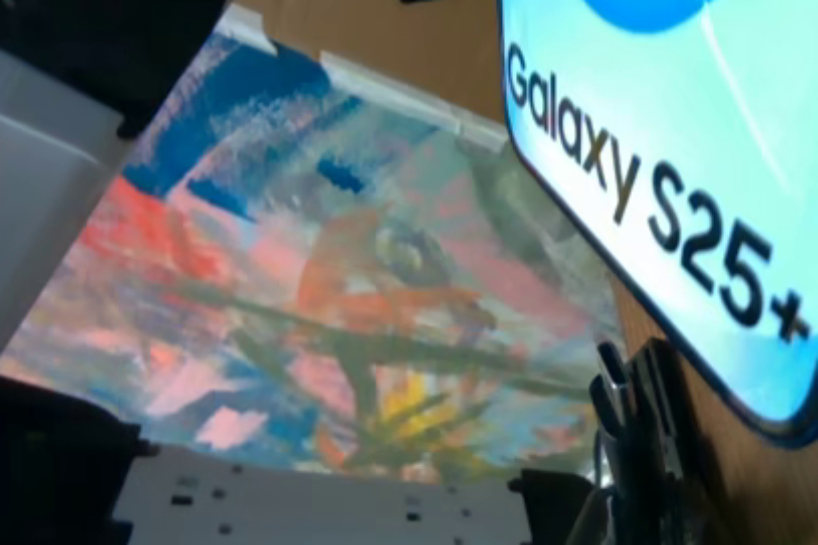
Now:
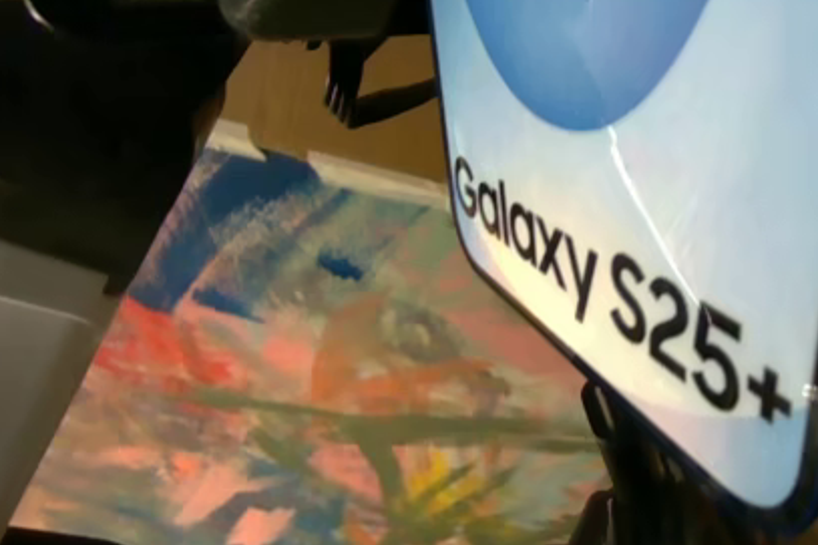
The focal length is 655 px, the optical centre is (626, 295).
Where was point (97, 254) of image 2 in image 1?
[115, 90]
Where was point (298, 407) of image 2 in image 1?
[282, 313]
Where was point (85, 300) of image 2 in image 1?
[97, 139]
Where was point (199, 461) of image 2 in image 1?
[177, 354]
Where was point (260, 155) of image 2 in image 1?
[271, 49]
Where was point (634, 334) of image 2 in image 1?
moved
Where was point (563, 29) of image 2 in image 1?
moved
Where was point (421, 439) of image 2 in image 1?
[400, 361]
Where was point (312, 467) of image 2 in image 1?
[289, 375]
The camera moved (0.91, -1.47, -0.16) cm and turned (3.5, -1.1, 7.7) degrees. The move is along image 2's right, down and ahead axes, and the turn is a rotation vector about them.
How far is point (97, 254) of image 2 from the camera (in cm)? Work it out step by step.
Same point in image 1: (115, 90)
Lens distortion: small
Corrected for the turn = (115, 90) rotated by (-3.5, 1.1, -7.7) degrees = (122, 203)
Parallax in y = 203 - 254 = -51 px
Pixels from centre = 203 - 295 = -92 px
Depth = (focal length * move down - pixels from centre * move ahead) / parallax = (655 * (-1.47) - (-92) * (-0.16)) / (-51) = (-962.85 - 14.72) / (-51) = -977.57 / (-51) = 19.2 cm
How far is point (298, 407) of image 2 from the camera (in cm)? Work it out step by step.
Same point in image 1: (282, 313)
Lens distortion: small
Corrected for the turn = (282, 313) rotated by (-3.5, 1.1, -7.7) degrees = (304, 398)
Parallax in y = 398 - 407 = -9 px, too small to triangulate
Depth ≈ 101.6 cm
